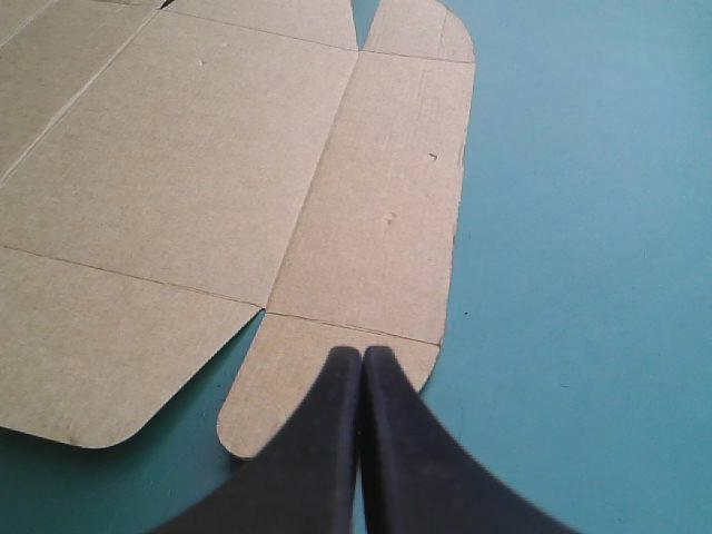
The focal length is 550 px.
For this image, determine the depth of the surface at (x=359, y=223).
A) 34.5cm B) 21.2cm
A
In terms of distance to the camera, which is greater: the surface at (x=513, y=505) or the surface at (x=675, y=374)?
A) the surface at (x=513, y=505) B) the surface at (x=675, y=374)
B
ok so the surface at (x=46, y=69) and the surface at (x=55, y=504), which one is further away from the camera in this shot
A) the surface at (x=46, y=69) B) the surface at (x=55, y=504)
A
